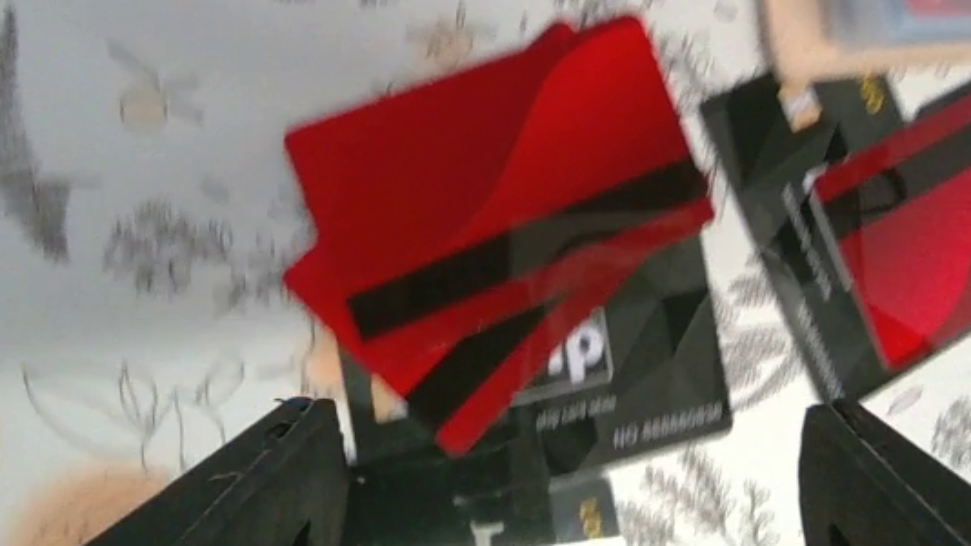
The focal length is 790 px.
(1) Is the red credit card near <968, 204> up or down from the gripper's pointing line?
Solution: Move down.
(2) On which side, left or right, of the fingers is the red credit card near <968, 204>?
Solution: The answer is right.
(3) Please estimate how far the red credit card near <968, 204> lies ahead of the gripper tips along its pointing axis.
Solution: Something like 11.3 cm.
